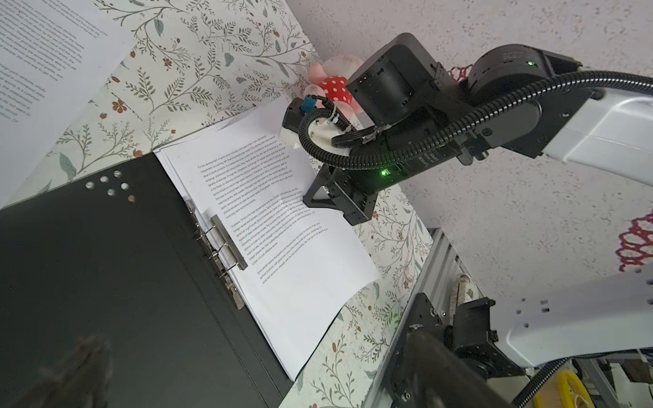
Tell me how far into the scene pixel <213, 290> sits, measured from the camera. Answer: Approximately 340 mm.
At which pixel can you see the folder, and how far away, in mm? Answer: <39, 283>, 224 mm
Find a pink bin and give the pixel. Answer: Not in this picture.
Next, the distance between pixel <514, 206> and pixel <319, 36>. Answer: Approximately 550 mm.
